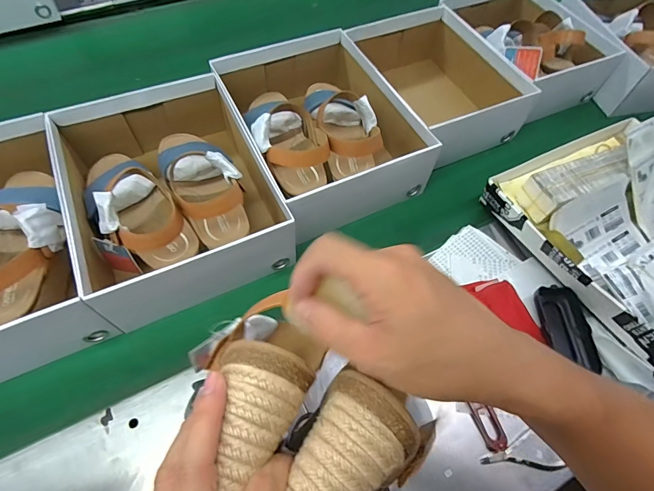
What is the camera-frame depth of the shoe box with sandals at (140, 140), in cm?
51.2
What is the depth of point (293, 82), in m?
0.520
